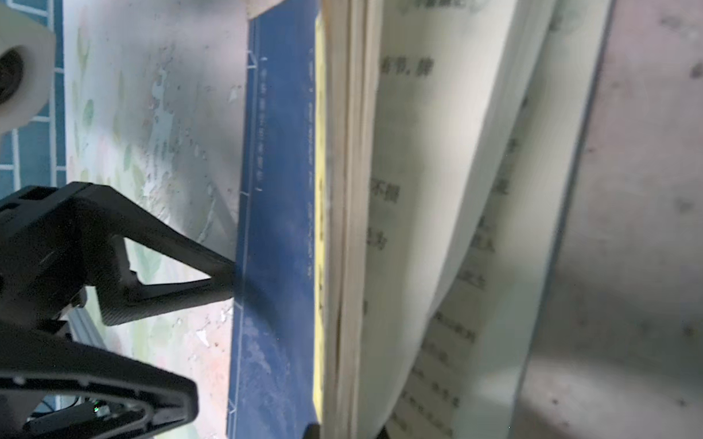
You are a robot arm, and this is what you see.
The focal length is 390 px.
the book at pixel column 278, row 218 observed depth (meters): 0.141
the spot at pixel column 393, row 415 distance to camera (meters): 0.126
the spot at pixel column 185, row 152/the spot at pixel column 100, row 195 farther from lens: spot at pixel column 185, row 152
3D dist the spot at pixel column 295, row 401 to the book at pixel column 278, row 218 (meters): 0.061
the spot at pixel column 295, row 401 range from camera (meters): 0.137
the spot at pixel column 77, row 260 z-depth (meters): 0.157
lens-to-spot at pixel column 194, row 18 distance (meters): 0.214
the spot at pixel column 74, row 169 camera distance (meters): 0.468
